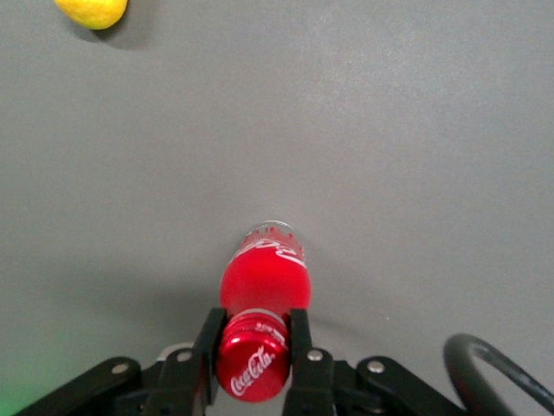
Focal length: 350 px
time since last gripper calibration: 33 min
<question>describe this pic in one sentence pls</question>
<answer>A black gripper is around a red Coca-Cola bottle on a plain grey surface, with part of a yellow lemon-like object at the top left and a black cable at the lower right.</answer>
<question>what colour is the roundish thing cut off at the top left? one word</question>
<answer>Yellow</answer>
<question>Estimate the camera's range to the bottle near x=261, y=302.</question>
<answer>15.6 centimeters</answer>
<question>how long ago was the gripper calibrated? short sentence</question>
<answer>The gripper was last calibrated 33 min ago.</answer>
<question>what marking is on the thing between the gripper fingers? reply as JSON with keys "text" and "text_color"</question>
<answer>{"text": "Coca-Cola", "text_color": "white"}</answer>
